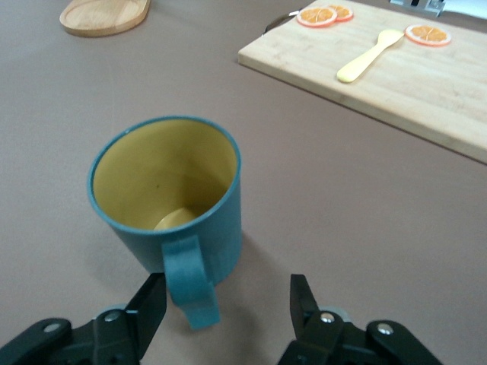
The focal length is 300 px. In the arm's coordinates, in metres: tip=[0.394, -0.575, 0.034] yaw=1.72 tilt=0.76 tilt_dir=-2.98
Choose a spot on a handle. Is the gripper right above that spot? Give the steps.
Handle: at (190, 293)
Spot straight below the gripper: (232, 318)
Error right in the picture ~ -0.014 m
Error up in the picture ~ -0.009 m (measured in the arm's xy plane; from this camera angle, the point appears above the landing spot)
Picture right, in the arm's axes = (cos(yaw), sin(yaw)) = (cos(1.72), sin(1.72)) = (-0.149, 0.989)
Picture up, in the arm's axes = (-sin(yaw), cos(yaw)) = (-0.989, -0.149)
Move = error right * picture right + error up * picture up = -0.014 * (-0.149, 0.989) + (-0.009) * (-0.989, -0.149) = (0.011, -0.013) m
Goal = tip + move = (0.394, -0.575) + (0.011, -0.013) = (0.405, -0.588) m
Length of the move = sqrt(0.011**2 + (-0.013)**2) = 0.017 m
Lined up (within 0.02 m)? 0.017 < 0.02, so yes
